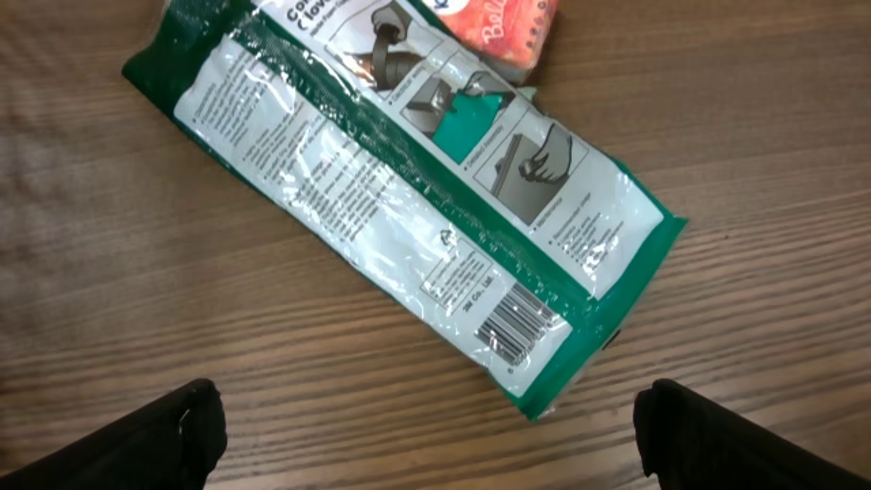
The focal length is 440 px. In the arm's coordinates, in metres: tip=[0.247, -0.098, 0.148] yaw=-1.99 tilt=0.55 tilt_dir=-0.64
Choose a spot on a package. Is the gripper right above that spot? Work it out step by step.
Package: pixel (504, 229)
Going straight down, the gripper lands at: (397, 325)
Gap right in the image ≈ 0.051 m
Gap up in the image ≈ 0.052 m
Image right, in the arm's axes = (cos(yaw), sin(yaw)) = (cos(-1.99), sin(-1.99)) = (-0.407, -0.913)
Image up, in the arm's axes = (-sin(yaw), cos(yaw)) = (0.913, -0.407)
Move = gap right × image right + gap up × image up = 0.051 × (-0.407, -0.913) + 0.052 × (0.913, -0.407) = (0.027, -0.068) m
Target = tip + move = (0.247, -0.098) + (0.027, -0.068) = (0.274, -0.166) m
Length of the move = √(0.027² + (-0.068)²) = 0.073 m
Lined up (within 0.02 m)? 0.073 ≥ 0.02, so no
